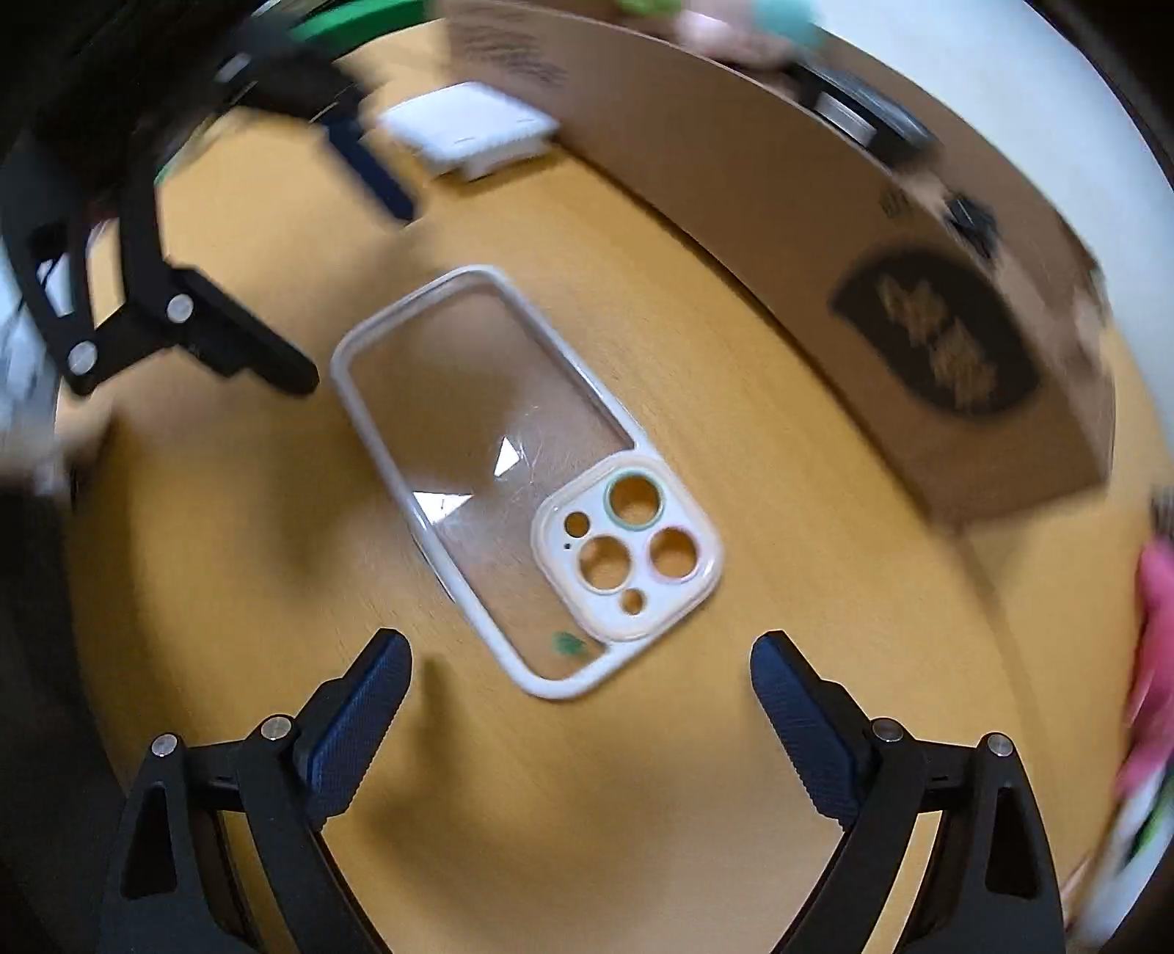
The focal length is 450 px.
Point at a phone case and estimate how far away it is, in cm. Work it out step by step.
Pixel: (548, 514)
Opposite edges: (420, 548), (617, 401)
Apparent span = √((617 − 420)² + (548 − 401)²) = 246 px
True span ≈ 8.9 cm
Depth = focal length × true span ÷ apparent span = 450 × 8.9 ÷ 246 = 16.3 cm
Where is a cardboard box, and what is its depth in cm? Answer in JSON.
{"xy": [853, 286], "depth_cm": 12.9}
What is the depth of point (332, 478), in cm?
15.8
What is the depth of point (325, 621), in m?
0.143
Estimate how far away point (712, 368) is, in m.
0.180
